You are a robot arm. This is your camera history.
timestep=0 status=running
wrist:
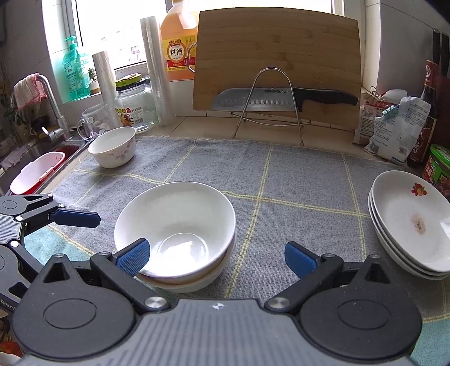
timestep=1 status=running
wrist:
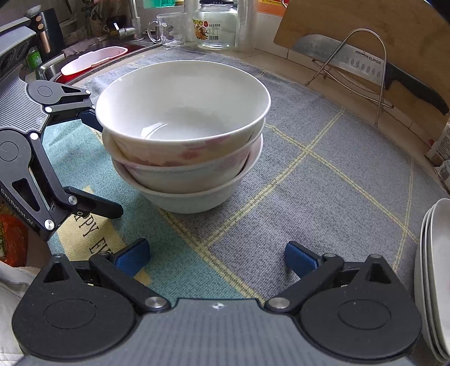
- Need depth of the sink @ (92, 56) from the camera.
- ~490 millimeters.
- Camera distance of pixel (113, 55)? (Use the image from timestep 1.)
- ~498 millimeters.
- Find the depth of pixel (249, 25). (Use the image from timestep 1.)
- ~359 millimeters.
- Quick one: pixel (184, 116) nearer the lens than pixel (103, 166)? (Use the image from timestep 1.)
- Yes.
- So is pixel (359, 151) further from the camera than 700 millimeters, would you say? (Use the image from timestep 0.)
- No.
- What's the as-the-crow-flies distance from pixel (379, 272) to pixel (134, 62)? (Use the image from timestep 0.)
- ~849 millimeters.
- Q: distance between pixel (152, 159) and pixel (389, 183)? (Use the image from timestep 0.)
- ~411 millimeters.
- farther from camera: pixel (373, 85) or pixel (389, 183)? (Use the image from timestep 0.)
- Pixel (373, 85).
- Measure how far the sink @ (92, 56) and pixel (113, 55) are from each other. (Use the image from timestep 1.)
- ~84 millimeters.
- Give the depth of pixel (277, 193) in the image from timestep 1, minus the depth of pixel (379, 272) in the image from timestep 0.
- 118 millimeters.
